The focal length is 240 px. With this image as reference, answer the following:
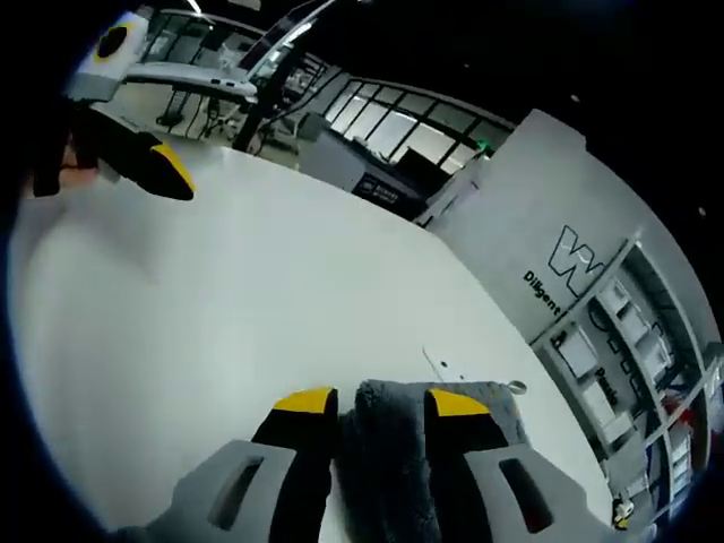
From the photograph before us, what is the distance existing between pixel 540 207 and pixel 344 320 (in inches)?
99.96

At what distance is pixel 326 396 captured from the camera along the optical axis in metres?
0.095

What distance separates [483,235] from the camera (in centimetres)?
229.7

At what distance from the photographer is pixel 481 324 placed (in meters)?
0.499

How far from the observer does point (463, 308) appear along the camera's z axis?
0.494 meters

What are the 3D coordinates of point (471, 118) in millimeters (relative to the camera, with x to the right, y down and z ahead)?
(1534, -2605, 2929)

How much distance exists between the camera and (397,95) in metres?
3.869

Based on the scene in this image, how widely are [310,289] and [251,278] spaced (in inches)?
2.42

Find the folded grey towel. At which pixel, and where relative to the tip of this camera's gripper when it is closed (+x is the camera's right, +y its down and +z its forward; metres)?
(390, 453), offset (-0.002, 0.040, -0.020)

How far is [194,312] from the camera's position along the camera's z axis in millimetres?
129

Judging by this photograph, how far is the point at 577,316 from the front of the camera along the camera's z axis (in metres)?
1.657

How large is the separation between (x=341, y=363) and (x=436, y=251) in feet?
1.970

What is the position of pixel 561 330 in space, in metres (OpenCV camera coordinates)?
(1.653, 0.435, 1.611)

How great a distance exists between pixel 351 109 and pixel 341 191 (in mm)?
5740

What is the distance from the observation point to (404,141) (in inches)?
147.89

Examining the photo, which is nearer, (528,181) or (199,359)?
(199,359)

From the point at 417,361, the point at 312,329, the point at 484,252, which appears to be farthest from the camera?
the point at 484,252

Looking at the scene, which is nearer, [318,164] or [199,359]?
[199,359]
